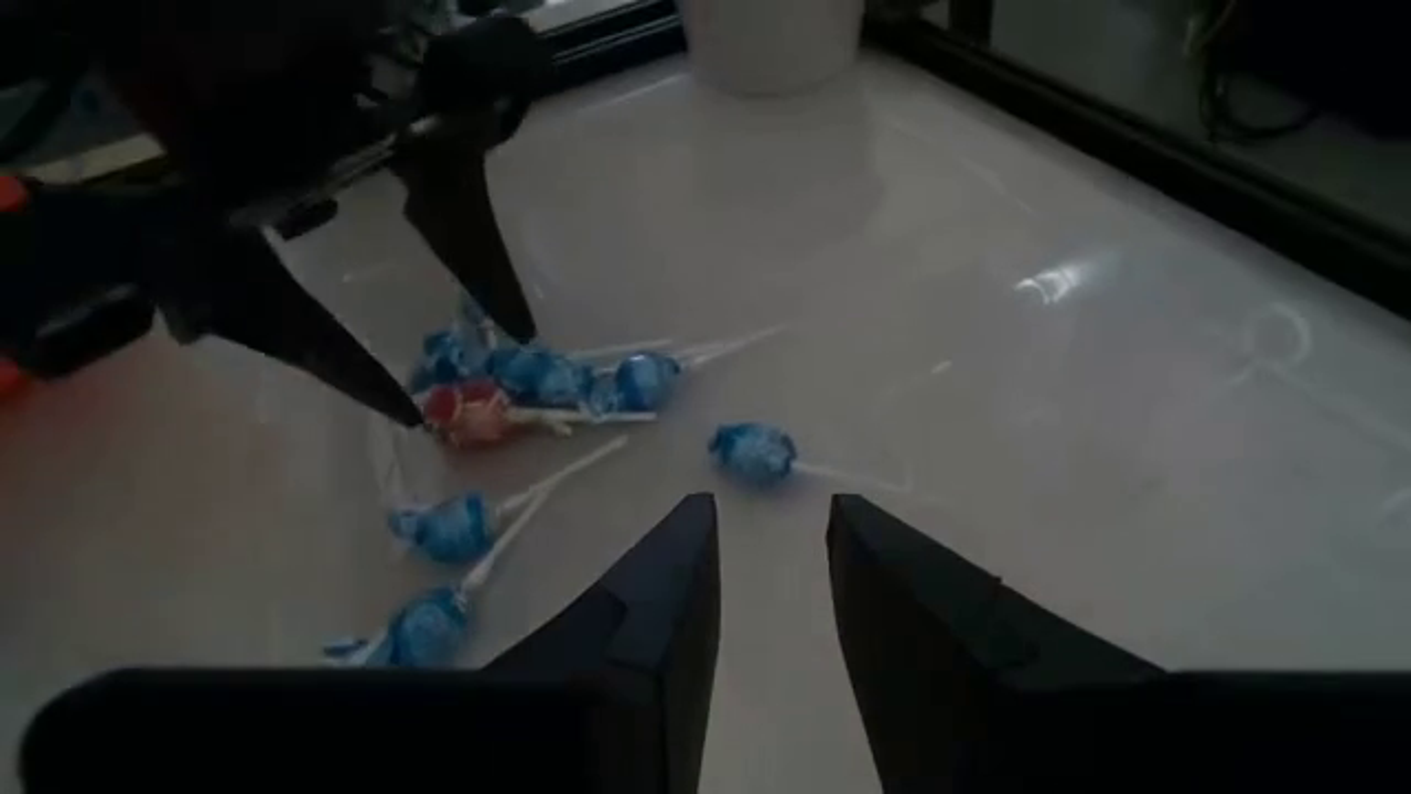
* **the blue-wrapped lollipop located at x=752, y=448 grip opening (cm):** 1.9
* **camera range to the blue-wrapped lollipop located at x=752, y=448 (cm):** 24.3
